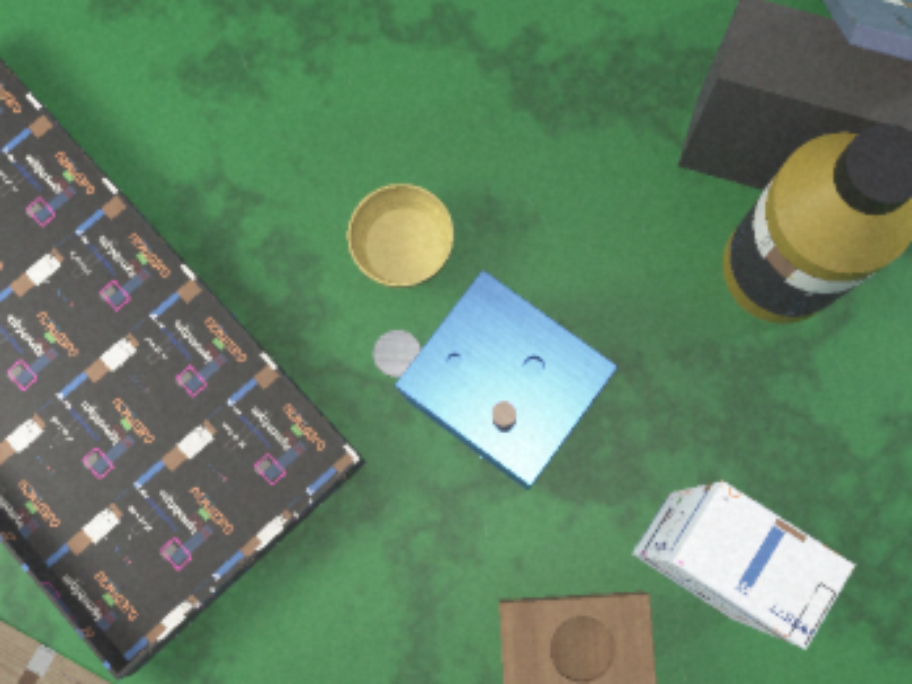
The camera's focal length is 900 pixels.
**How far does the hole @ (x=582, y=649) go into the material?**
about 0.8cm

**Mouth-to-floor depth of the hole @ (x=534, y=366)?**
about 0.9cm

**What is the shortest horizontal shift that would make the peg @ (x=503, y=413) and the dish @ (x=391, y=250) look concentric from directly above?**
about 10.6cm

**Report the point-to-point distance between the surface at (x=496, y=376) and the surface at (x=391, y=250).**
about 10.3cm

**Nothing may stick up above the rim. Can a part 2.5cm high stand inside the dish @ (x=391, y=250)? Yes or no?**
no

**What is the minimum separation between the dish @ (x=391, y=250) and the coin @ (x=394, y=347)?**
about 2.0cm

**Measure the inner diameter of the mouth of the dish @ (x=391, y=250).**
about 4.8cm

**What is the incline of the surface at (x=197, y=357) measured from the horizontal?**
about 0 degrees

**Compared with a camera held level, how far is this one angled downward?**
about 78 degrees

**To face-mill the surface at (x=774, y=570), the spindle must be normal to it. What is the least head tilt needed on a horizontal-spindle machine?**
about 90 degrees

